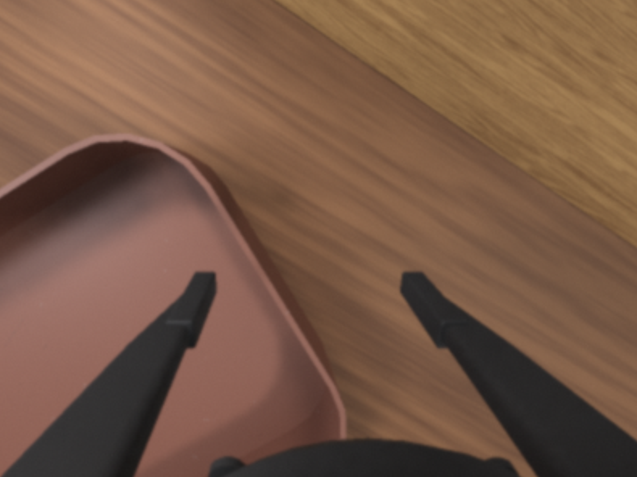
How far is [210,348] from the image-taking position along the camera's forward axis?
0.707 feet

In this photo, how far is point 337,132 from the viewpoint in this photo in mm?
210

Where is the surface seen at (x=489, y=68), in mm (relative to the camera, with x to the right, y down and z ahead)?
(476, -481, 1055)

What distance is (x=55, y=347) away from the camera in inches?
7.96

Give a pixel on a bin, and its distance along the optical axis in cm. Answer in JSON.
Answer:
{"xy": [58, 316], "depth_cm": 20.0}

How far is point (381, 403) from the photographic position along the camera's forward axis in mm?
240

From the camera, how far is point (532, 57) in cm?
106.7

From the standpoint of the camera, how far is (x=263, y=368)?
22.2 centimetres

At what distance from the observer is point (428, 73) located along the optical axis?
1034mm

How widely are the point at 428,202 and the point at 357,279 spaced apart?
0.07 m

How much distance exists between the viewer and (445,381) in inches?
9.57

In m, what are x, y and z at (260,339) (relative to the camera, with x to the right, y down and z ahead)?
(-0.039, 0.065, 0.219)

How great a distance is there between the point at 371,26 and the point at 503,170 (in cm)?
94.2

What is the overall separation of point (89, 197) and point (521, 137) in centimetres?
118.9
